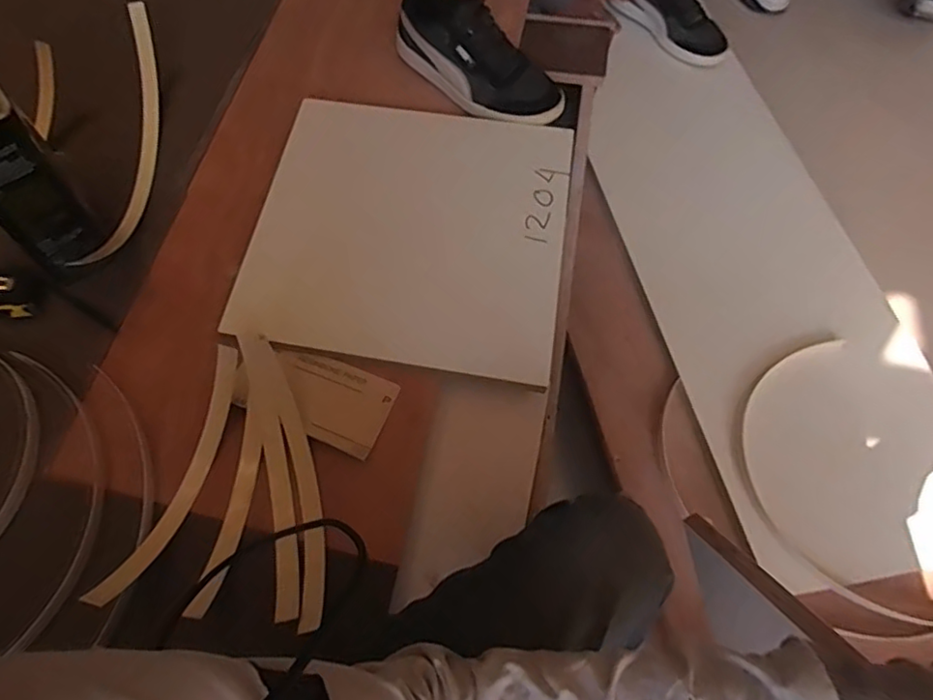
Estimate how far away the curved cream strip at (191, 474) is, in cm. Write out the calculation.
Edges: (238, 352), (99, 606)
Physical size: about 31.3 cm
Apparent size = sqrt((238 - 99)^2 + (606 - 352)^2) = 290 px
Focal length: about 600 px
Depth = focal length * physical size / apparent size = 600 * 31.3 / 290 = 64.8 cm
